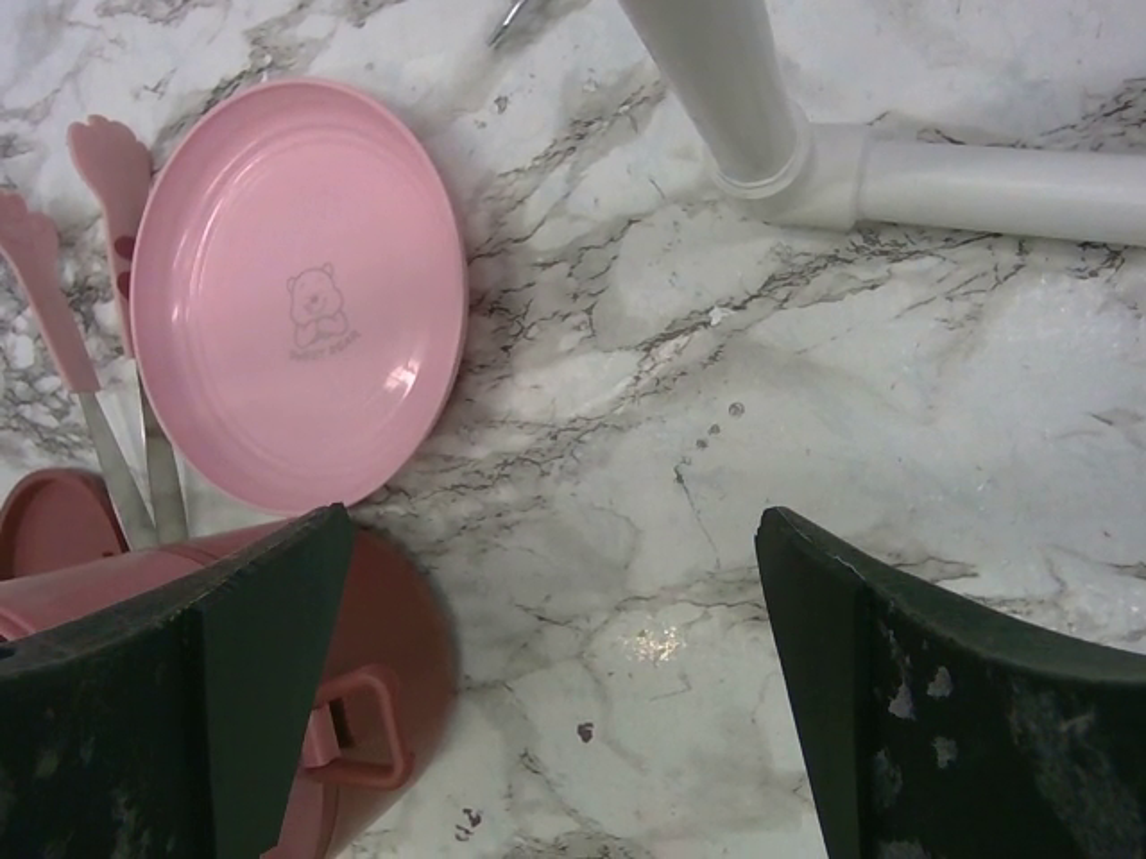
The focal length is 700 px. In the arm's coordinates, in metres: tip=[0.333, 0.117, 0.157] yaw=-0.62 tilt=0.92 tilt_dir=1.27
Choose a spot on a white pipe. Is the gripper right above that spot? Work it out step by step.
White pipe: pixel (896, 179)
Going straight down, the gripper lands at: (704, 476)
Offset right in the picture: about 0.071 m
Offset up in the picture: about 0.099 m
Picture right, in the arm's axes = (cos(yaw), sin(yaw)) = (cos(-0.62), sin(-0.62)) = (0.814, -0.581)
Picture up, in the arm's axes = (-sin(yaw), cos(yaw)) = (0.581, 0.814)
Move = offset right * picture right + offset up * picture up = 0.071 * (0.814, -0.581) + 0.099 * (0.581, 0.814) = (0.115, 0.039) m
Goal = tip + move = (0.333, 0.117) + (0.115, 0.039) = (0.448, 0.156) m
Length of the move = sqrt(0.115^2 + 0.039^2) = 0.121 m
Lined up (within 0.02 m)? 0.121 >= 0.02, so no
